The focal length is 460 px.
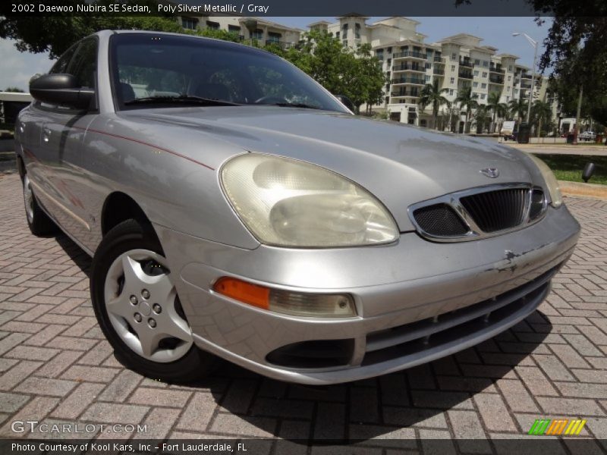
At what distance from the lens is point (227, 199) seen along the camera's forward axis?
1.57 m

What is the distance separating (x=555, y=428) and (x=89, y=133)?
256 cm

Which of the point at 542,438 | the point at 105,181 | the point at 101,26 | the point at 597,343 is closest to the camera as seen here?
the point at 542,438

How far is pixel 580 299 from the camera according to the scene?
3.29 m

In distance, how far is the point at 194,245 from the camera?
165cm

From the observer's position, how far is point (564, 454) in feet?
5.65

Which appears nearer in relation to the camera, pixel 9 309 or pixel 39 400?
pixel 39 400

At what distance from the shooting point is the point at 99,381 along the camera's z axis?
2109mm

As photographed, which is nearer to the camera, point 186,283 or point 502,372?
point 186,283

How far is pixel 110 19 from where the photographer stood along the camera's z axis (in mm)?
19156

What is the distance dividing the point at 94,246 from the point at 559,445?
2.37 metres

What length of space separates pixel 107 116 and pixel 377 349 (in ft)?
5.81

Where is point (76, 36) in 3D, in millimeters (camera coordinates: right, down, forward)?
(-6514, -5492, 13227)

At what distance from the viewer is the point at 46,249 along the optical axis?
4160 millimetres

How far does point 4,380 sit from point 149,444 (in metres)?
0.89

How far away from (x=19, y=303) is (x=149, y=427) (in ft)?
5.61

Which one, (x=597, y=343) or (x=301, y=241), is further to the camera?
(x=597, y=343)

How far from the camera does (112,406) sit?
1.93m

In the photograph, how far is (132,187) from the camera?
1962 mm

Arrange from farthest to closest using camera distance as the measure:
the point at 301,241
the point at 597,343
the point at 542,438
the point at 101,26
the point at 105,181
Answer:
the point at 101,26 → the point at 597,343 → the point at 105,181 → the point at 542,438 → the point at 301,241

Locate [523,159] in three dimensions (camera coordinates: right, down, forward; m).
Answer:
(1.12, -0.35, 2.35)

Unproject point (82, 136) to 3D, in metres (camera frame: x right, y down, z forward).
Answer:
(-1.19, -0.49, 2.48)

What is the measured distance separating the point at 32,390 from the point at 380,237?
5.51 feet
